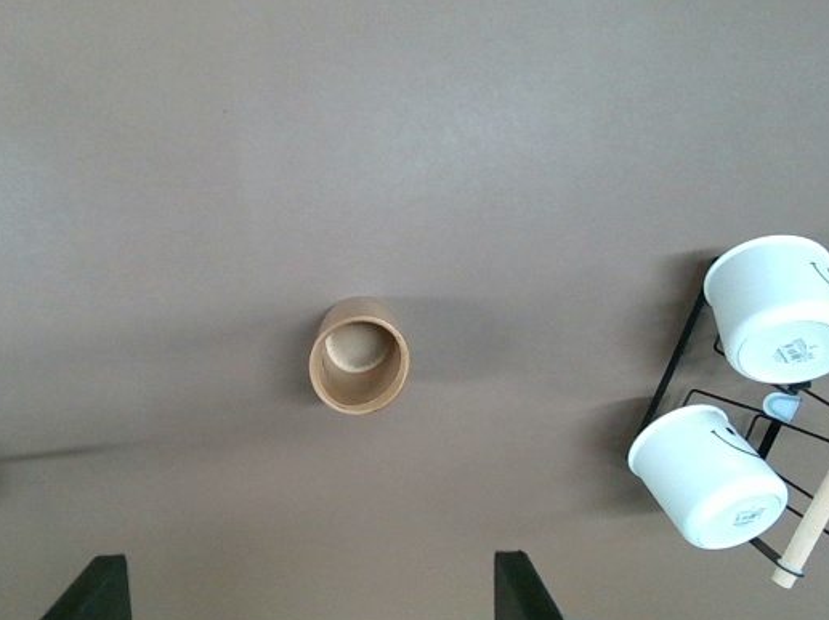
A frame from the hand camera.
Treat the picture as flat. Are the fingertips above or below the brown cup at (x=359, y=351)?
In the picture, the fingertips are below the brown cup at (x=359, y=351).
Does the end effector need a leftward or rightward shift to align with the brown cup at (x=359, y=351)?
To line up with the brown cup at (x=359, y=351), the gripper must shift right.
